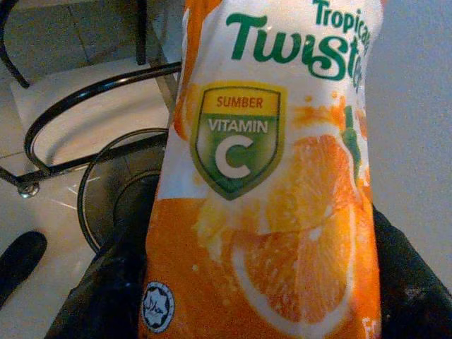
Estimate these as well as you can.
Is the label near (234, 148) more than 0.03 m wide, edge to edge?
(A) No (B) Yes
(A)
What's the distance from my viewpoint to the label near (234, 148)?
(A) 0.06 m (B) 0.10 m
(A)
